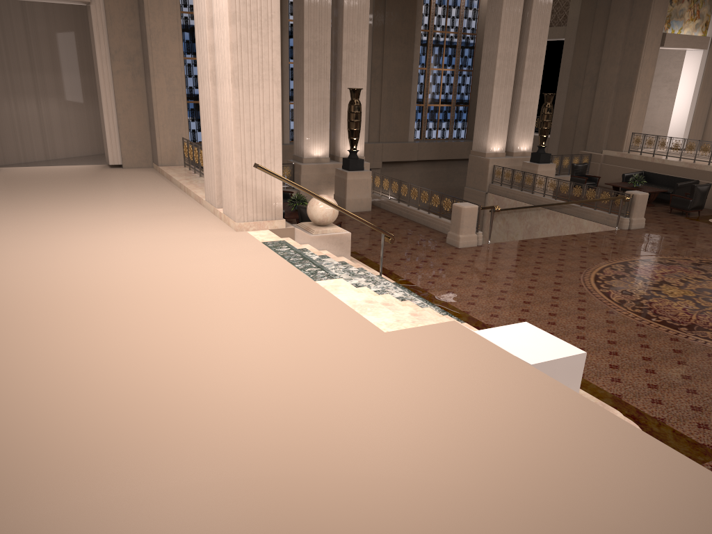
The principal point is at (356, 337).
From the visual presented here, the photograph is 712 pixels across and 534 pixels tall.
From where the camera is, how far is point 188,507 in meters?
3.21

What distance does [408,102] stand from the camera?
23604 millimetres

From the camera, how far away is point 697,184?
50.6ft

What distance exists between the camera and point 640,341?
803 cm

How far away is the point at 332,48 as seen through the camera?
1542cm

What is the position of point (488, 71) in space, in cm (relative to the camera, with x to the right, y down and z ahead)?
(376, -755, 1739)

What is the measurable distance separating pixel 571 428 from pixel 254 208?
5.99 metres

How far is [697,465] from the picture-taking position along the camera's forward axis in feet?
12.2

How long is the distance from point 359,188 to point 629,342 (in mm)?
8452

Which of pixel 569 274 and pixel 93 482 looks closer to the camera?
pixel 93 482

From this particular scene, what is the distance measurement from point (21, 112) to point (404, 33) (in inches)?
523

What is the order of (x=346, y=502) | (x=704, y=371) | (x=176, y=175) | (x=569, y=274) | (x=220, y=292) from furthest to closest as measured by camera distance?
1. (x=176, y=175)
2. (x=569, y=274)
3. (x=704, y=371)
4. (x=220, y=292)
5. (x=346, y=502)

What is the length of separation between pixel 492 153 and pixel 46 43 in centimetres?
1368

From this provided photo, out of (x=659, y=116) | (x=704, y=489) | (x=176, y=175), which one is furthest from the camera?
(x=659, y=116)

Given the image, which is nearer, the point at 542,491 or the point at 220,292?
the point at 542,491

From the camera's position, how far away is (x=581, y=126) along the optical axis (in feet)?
68.2

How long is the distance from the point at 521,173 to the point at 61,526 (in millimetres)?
16859

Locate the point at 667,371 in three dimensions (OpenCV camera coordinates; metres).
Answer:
(3.67, 0.40, 7.20)

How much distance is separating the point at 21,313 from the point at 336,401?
10.7 feet

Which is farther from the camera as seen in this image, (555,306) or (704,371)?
(555,306)

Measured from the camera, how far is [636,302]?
946 cm

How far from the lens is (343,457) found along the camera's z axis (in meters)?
3.68

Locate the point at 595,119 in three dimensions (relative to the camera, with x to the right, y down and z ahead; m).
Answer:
(7.85, -7.15, 20.08)
